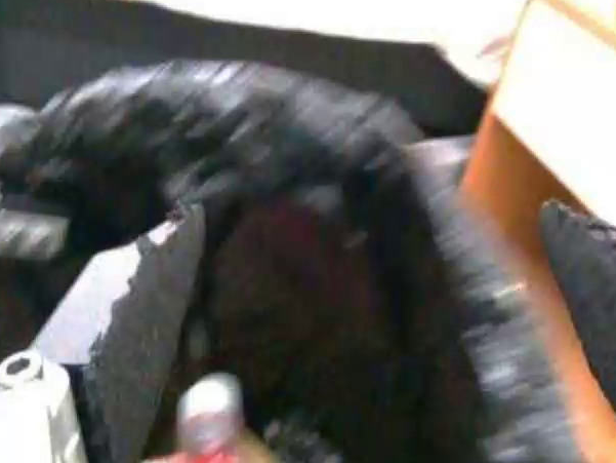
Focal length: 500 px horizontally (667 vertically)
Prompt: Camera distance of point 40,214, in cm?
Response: approx. 21.5 cm

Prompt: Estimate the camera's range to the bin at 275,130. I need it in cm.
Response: approx. 22.4 cm

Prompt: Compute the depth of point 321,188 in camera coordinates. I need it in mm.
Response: approx. 231 mm

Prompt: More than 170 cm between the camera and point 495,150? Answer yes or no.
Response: no

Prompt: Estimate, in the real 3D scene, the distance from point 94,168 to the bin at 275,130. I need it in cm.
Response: approx. 7.8 cm

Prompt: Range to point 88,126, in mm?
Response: approx. 214 mm

